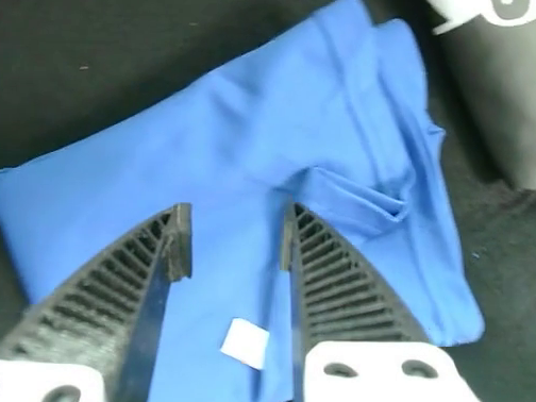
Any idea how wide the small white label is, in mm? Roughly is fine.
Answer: 20 mm
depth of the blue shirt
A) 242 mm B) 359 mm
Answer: A
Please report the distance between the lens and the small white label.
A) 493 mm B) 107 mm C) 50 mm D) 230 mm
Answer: D
